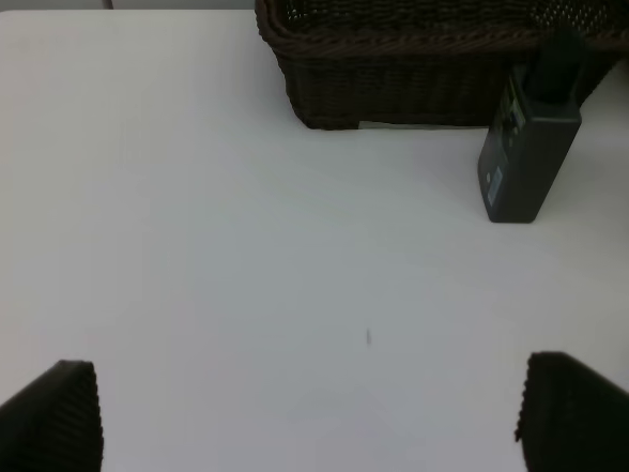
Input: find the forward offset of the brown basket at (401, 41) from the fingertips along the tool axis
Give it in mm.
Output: About 366 millimetres.
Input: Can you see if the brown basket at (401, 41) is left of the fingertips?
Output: No.
